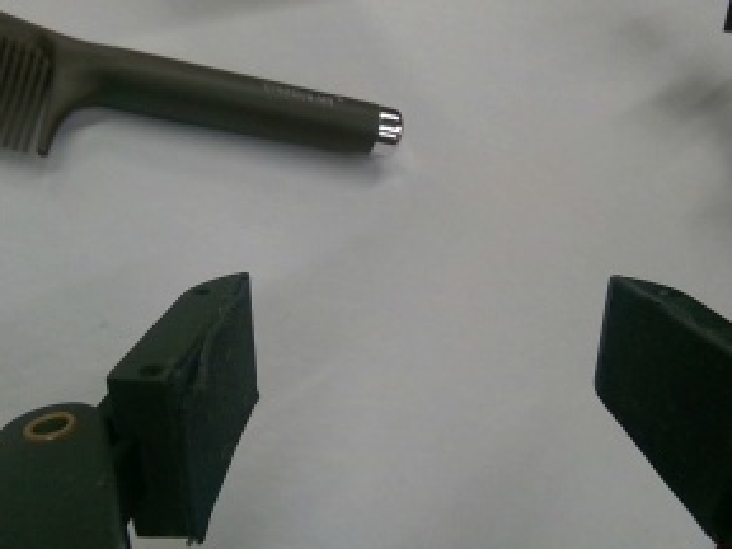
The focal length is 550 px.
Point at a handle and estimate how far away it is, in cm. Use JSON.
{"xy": [123, 80], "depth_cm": 17.5}
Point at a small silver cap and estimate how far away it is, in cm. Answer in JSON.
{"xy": [392, 123], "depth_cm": 20.5}
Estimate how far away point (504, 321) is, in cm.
20.9
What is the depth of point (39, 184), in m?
0.16
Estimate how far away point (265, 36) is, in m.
0.23
